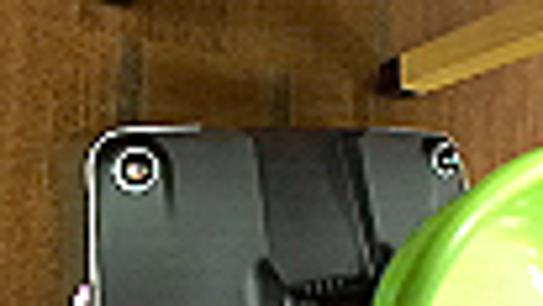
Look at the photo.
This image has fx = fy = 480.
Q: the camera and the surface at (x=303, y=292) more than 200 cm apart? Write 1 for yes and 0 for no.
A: 0
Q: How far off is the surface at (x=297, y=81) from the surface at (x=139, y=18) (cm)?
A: It comes to 36.1 cm.
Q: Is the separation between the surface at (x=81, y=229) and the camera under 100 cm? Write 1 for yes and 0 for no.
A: 1
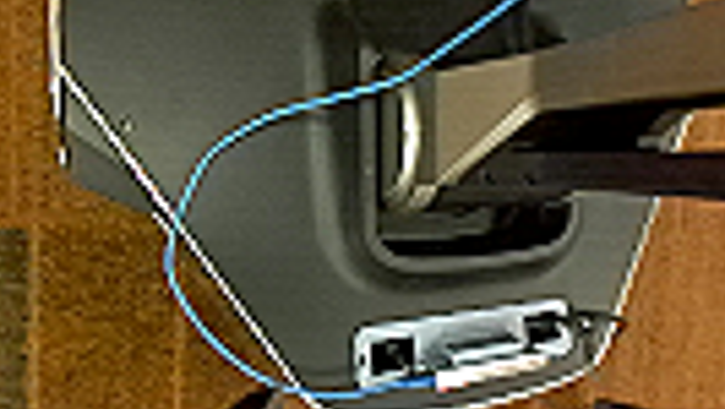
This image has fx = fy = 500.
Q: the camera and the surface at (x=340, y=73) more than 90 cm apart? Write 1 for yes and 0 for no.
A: 0
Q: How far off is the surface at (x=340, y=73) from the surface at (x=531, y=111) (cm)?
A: It comes to 17.5 cm.
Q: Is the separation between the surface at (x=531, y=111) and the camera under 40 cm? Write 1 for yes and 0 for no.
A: 1
